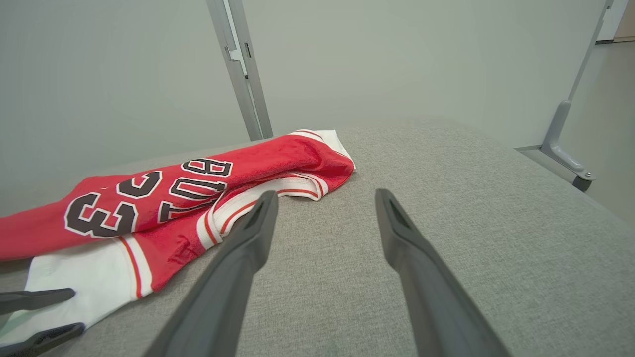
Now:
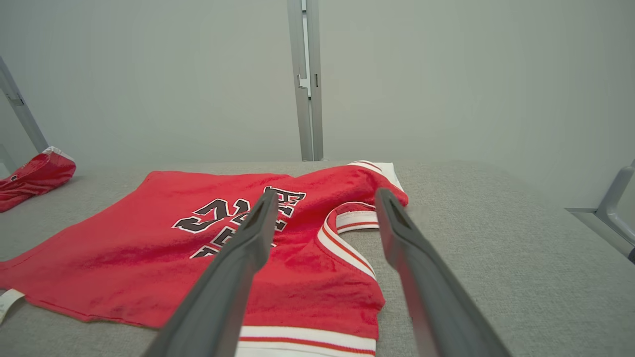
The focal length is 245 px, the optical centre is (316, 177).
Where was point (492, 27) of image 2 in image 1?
out of view
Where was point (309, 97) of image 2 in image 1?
[246, 76]
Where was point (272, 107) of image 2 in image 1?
[205, 87]
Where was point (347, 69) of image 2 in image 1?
[280, 33]
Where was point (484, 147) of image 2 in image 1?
[432, 100]
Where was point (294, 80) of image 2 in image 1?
[222, 53]
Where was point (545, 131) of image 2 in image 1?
[487, 76]
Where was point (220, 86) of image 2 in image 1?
[138, 71]
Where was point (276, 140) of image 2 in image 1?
[217, 124]
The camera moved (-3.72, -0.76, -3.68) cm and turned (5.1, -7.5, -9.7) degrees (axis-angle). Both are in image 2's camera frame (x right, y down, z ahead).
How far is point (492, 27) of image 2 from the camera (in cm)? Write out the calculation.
Same point in image 1: out of view, so can't triangulate
Depth by eye ≈ 60.2 cm
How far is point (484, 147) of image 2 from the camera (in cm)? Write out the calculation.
Same point in image 1: (432, 100)
Lens distortion: small
Without the rotation = (432, 100) rotated by (-5.1, 7.5, 9.7) degrees = (481, 143)
Disparity in y = 143 - 147 = -4 px, too small to triangulate
Depth by eye ≈ 74.6 cm
